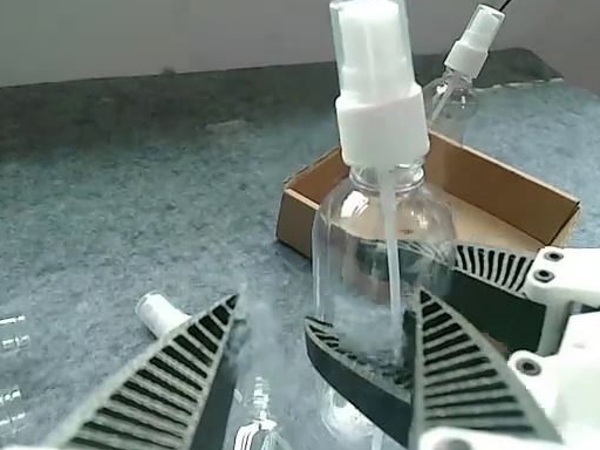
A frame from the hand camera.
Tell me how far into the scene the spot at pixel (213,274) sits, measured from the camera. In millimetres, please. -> 315 millimetres
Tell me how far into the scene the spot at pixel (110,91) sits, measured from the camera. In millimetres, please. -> 454 millimetres
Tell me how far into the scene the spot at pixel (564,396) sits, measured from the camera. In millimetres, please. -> 113 millimetres
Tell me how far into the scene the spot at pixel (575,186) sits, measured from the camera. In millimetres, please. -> 456 millimetres
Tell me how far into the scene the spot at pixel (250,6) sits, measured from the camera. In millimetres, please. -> 490 millimetres
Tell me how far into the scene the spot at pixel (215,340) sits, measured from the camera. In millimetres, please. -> 111 millimetres
